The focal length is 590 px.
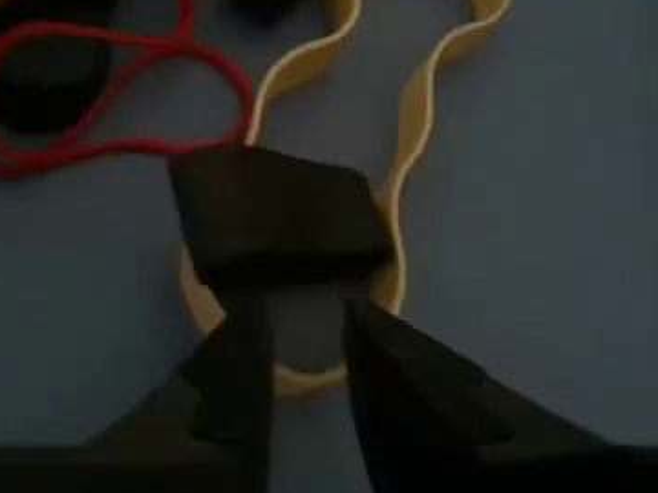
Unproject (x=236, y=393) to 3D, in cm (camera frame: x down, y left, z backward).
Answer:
(1.7, 1.1, -6.9)

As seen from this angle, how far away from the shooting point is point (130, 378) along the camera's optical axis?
118 mm

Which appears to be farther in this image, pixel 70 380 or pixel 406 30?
pixel 406 30

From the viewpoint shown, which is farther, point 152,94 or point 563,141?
point 563,141

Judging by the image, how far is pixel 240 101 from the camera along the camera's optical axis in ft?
0.491

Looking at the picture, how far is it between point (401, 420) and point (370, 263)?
5.4 cm

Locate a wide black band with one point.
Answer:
[280, 220]

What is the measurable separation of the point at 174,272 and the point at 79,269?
0.067 feet

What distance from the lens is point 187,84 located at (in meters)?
0.146

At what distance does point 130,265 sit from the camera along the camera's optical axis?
126mm

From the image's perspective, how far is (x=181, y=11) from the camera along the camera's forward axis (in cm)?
15.1

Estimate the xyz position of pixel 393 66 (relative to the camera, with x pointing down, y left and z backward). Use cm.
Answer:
(-5.3, -1.9, -17.4)

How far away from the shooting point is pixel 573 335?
165 mm

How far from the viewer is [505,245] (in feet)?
0.547

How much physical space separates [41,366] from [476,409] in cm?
8.5

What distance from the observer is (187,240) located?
9.8cm

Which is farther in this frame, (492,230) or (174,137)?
(492,230)

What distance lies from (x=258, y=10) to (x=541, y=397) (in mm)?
122
